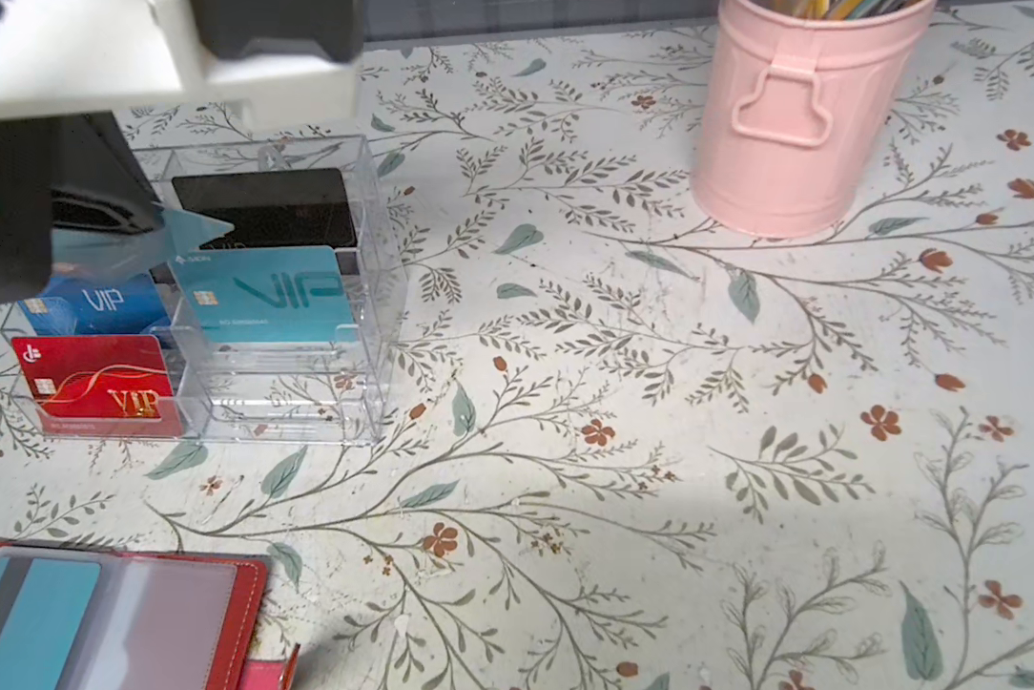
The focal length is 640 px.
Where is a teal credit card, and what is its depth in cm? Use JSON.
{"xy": [260, 293], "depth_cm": 32.2}
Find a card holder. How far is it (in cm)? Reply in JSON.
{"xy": [76, 643], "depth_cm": 28.6}
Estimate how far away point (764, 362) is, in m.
0.322
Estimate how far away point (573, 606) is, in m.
0.274
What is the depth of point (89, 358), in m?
0.336
